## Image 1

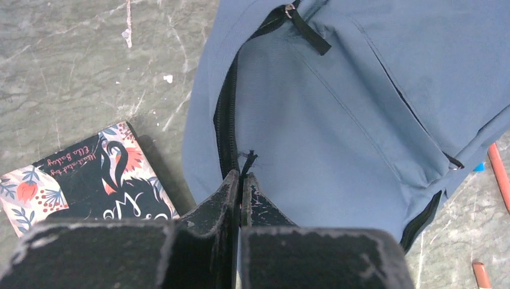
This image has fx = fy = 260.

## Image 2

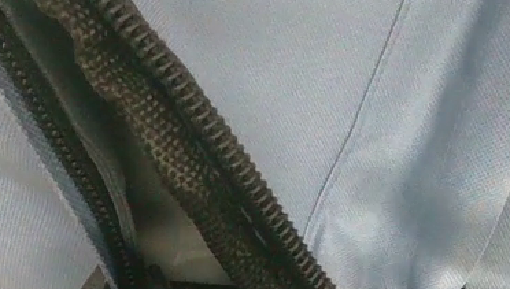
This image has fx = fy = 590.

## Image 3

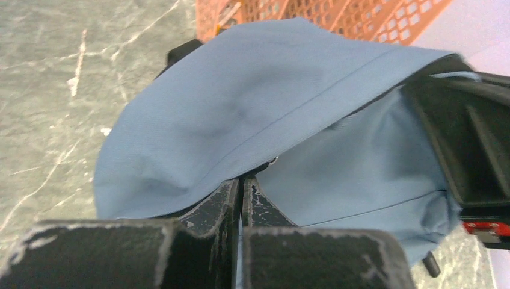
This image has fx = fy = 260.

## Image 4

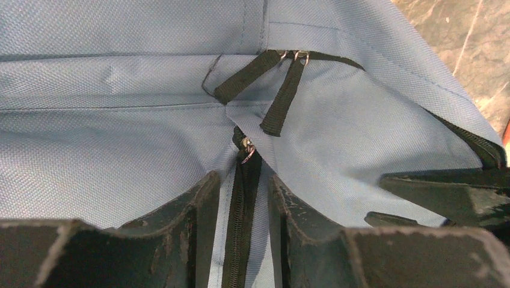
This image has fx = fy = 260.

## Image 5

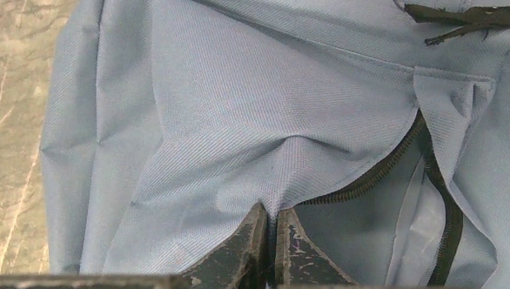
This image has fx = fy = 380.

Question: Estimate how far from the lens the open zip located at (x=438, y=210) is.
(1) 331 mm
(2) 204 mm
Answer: (2)

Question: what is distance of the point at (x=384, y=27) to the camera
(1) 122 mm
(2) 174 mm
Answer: (2)

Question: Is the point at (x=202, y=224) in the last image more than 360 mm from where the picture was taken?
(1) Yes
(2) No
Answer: (2)

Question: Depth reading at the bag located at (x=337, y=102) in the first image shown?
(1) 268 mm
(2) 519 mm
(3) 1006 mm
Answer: (1)

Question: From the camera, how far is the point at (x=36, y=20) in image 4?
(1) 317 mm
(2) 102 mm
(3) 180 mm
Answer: (2)

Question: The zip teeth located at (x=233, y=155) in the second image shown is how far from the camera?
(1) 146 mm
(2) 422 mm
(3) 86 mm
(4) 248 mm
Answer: (3)

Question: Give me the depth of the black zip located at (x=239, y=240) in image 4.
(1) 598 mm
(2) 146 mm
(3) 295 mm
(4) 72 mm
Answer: (2)

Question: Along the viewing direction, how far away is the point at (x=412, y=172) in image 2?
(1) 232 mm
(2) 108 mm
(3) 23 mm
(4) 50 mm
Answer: (1)

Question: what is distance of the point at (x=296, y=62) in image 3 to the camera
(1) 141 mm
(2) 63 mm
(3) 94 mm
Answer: (1)

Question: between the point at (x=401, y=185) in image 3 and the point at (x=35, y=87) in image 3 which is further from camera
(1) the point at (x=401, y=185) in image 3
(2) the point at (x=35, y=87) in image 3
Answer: (2)

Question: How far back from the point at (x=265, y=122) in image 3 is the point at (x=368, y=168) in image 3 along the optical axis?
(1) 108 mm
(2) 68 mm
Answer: (2)

